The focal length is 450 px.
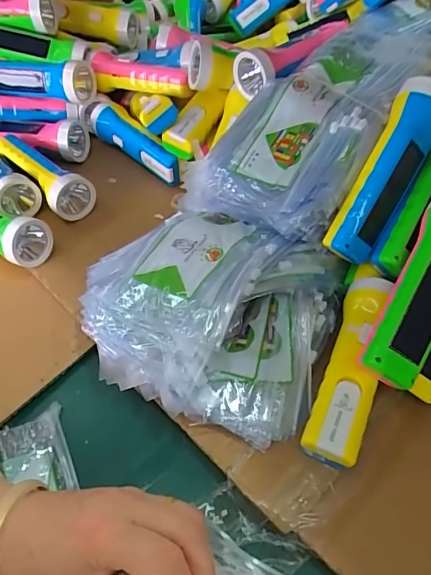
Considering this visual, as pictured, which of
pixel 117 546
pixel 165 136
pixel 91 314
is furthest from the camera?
pixel 165 136

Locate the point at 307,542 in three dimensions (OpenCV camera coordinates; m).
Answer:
(0.067, 0.186, 0.323)

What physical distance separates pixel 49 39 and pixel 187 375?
1.837ft

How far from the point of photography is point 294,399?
36.8 centimetres

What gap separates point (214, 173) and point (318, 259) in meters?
0.139

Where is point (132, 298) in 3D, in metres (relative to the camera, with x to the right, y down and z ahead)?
(-0.074, 0.010, 0.408)

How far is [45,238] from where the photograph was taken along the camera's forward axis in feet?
1.639

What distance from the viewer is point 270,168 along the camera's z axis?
43.4 centimetres

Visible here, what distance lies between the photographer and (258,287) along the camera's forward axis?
381 millimetres

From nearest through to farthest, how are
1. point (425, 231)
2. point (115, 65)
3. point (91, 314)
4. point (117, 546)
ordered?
point (117, 546)
point (425, 231)
point (91, 314)
point (115, 65)

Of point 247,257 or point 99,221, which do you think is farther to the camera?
point 99,221

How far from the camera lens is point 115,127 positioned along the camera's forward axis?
0.623m

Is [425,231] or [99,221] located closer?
[425,231]

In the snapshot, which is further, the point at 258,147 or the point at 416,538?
the point at 258,147

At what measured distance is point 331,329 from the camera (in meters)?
0.415

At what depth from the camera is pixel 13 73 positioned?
65.2 centimetres

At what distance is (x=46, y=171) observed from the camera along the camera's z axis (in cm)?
55.3

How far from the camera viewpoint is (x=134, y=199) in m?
0.558

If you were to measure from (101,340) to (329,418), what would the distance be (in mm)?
203

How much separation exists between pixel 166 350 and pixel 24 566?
0.169 m

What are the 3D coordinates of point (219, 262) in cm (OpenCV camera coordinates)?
(0.3, -2.1, 39.0)

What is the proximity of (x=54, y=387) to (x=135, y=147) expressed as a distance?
336 mm

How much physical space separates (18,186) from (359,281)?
40.4cm
